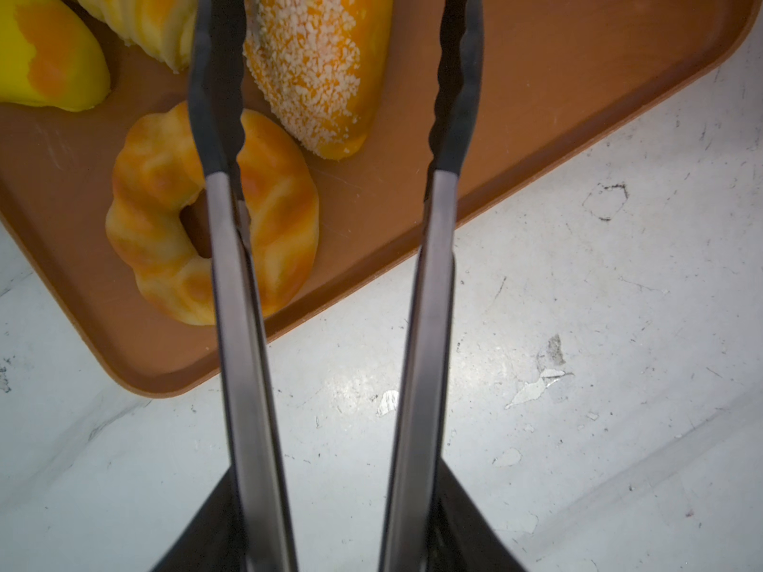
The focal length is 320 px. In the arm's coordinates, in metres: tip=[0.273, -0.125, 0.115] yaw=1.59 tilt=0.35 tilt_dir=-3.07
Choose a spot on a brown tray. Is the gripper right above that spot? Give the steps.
Brown tray: at (585, 62)
Going straight down, the gripper lands at: (339, 352)
Gap right in the image ≈ 0.127 m
Gap up in the image ≈ 0.148 m
Image right, in the arm's axes = (cos(yaw), sin(yaw)) = (cos(1.59), sin(1.59)) = (-0.019, 1.000)
Image up, in the arm's axes = (-sin(yaw), cos(yaw)) = (-1.000, -0.019)
Move = gap right × image right + gap up × image up = 0.127 × (-0.019, 1.000) + 0.148 × (-1.000, -0.019) = (-0.150, 0.124) m
Target = tip + move = (0.273, -0.125) + (-0.150, 0.124) = (0.123, -0.001) m
Distance to move = √((-0.150)² + 0.124²) = 0.195 m
Lined up (within 0.02 m)? 0.195 ≥ 0.02, so no
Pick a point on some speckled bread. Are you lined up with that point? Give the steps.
Speckled bread: at (315, 46)
Going straight down, the gripper lands at: (339, 352)
Gap right in the image ≈ -0.009 m
Gap up in the image ≈ 0.131 m
Image right, in the arm's axes = (cos(yaw), sin(yaw)) = (cos(1.59), sin(1.59)) = (-0.019, 1.000)
Image up, in the arm's axes = (-sin(yaw), cos(yaw)) = (-1.000, -0.019)
Move = gap right × image right + gap up × image up = -0.009 × (-0.019, 1.000) + 0.131 × (-1.000, -0.019) = (-0.131, -0.011) m
Target = tip + move = (0.273, -0.125) + (-0.131, -0.011) = (0.142, -0.136) m
Distance to move = √((-0.131)² + (-0.011)²) = 0.131 m
Lined up (within 0.02 m)? 0.131 ≥ 0.02, so no
